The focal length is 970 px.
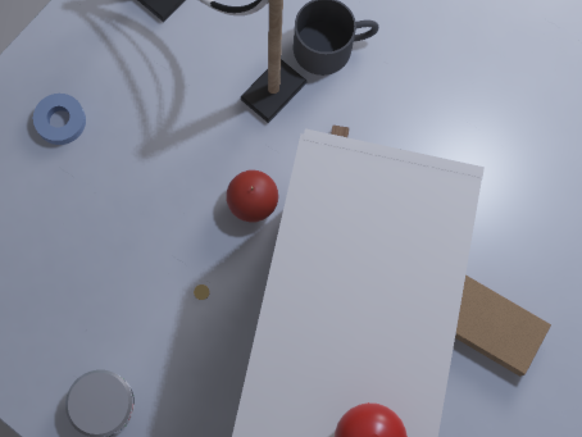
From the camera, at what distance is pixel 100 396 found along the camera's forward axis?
123.7 cm

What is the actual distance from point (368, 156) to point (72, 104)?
50.0cm

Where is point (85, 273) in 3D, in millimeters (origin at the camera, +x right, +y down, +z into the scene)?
(-279, 75, 1310)

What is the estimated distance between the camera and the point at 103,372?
124.5cm

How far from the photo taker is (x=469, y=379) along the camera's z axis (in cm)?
129.0

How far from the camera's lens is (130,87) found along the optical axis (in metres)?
1.377

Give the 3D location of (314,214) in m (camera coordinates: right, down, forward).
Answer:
(0.025, -0.004, 1.033)

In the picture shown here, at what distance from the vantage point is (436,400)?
0.989 meters

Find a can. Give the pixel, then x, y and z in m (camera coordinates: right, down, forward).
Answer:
[99, 404], at (-0.244, 0.236, 1.235)

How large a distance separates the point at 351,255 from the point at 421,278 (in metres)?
0.077

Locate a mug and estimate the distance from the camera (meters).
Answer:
(326, 35), 1.400 meters

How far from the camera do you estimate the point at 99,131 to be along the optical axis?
53.53 inches

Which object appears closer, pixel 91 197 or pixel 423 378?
pixel 423 378

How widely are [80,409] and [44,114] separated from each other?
1.346ft

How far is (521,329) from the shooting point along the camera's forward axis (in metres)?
1.278

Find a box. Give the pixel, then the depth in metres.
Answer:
[499, 327], 1.278 metres

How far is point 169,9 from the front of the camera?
54.79 inches

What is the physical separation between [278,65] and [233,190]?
175mm

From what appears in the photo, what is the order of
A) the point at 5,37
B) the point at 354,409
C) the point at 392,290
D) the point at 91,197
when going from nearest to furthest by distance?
the point at 354,409
the point at 392,290
the point at 91,197
the point at 5,37

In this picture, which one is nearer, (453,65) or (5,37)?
(453,65)
